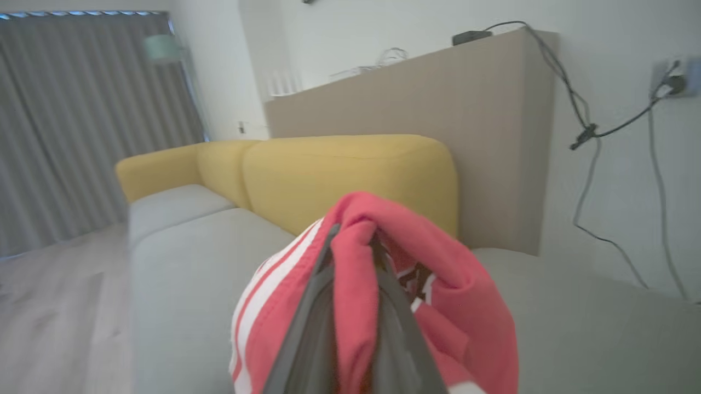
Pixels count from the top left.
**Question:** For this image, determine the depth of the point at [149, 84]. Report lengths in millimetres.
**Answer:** It's roughly 2740 millimetres from the lens.

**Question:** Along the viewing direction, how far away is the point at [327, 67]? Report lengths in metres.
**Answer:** 1.491 metres, roughly.

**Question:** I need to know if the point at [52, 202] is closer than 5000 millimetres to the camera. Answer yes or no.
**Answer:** yes

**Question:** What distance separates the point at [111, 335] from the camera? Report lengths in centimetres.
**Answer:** Its depth is about 110.6 centimetres.

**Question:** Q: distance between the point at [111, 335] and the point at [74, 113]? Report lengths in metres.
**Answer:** Looks like 2.438 metres.

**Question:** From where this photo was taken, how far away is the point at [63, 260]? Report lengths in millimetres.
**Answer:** It's about 1942 millimetres away.

